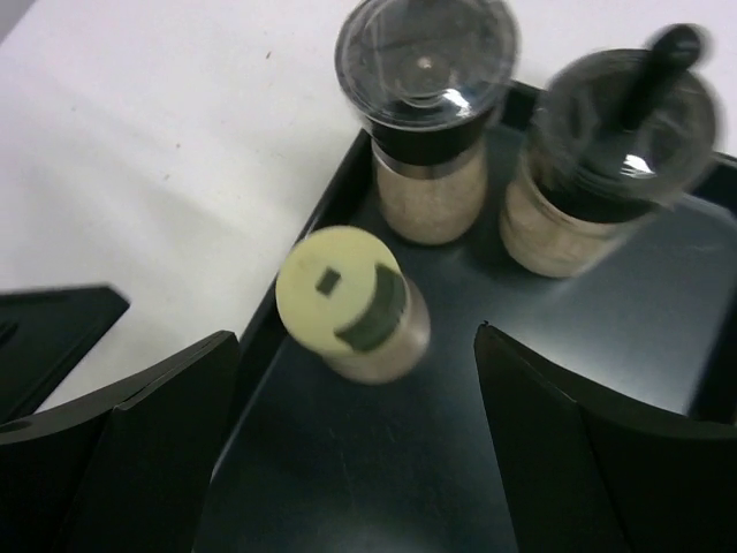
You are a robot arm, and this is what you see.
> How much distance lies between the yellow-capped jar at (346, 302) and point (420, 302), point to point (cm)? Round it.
It comes to 9 cm.
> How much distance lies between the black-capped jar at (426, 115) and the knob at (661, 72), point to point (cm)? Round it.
It comes to 7 cm.
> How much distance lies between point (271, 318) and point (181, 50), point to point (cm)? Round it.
It comes to 23 cm.
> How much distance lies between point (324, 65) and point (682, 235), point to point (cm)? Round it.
It comes to 25 cm.
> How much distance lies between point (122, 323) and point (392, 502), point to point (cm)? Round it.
It comes to 20 cm.
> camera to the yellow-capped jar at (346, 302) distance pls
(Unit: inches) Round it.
It's roughly 6 in from the lens.
